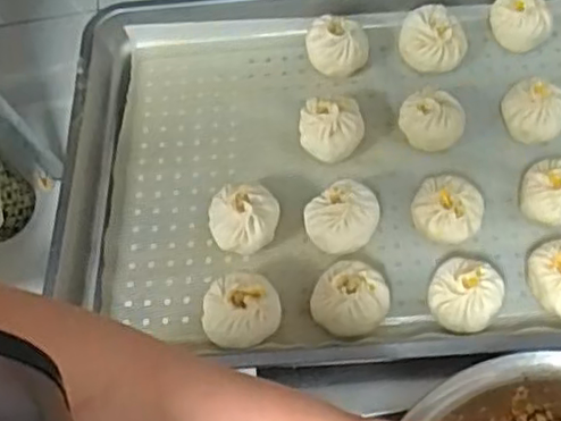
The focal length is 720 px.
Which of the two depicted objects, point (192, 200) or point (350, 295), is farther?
point (192, 200)

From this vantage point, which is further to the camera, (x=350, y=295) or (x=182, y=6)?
(x=182, y=6)

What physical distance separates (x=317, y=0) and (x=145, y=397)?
50.3 cm

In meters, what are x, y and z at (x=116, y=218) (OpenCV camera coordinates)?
(-0.155, 0.008, 0.712)

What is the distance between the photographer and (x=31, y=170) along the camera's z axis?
171.2cm

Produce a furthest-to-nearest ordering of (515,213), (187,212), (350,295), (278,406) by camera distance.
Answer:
(187,212) > (515,213) > (350,295) > (278,406)

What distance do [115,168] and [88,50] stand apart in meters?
0.128

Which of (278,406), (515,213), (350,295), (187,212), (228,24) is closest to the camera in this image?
(278,406)

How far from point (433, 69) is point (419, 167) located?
104mm

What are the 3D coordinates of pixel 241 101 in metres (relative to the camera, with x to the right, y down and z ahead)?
(-0.039, -0.111, 0.747)

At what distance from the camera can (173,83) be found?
0.767 metres

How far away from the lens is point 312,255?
0.649m

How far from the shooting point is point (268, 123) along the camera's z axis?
72.3 cm

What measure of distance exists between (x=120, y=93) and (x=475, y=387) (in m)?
0.478

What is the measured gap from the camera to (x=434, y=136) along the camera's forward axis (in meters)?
0.648

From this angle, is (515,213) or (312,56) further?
(312,56)

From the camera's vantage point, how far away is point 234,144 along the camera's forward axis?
0.721 metres

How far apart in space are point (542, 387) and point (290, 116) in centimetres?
36.2

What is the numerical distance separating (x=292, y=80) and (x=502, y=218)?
262 millimetres

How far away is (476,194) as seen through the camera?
60.5cm

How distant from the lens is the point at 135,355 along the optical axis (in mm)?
362

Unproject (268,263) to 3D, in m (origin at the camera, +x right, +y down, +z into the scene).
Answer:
(-0.010, 0.048, 0.656)

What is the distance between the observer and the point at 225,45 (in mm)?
779
